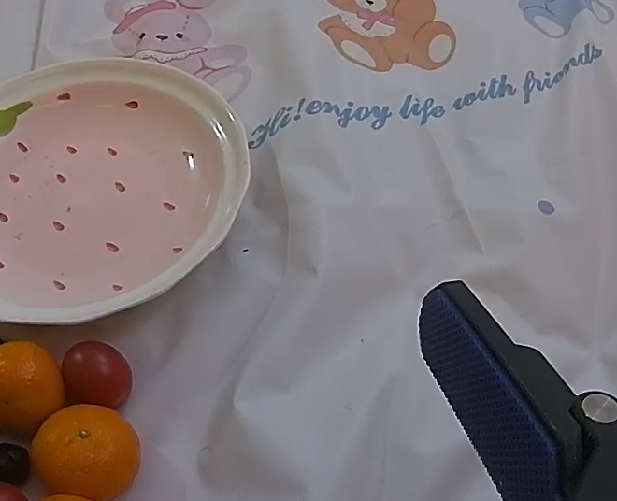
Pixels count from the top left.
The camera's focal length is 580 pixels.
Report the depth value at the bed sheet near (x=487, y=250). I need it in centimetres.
29.9 centimetres.

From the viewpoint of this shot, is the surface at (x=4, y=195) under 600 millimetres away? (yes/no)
Yes.

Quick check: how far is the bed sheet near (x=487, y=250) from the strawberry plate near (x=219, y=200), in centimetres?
14.5 centimetres.

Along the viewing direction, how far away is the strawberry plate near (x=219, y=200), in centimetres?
29.7 centimetres.

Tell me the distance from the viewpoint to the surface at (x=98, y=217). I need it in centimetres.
31.0 centimetres.

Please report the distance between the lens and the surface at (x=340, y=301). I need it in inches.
10.7 inches.

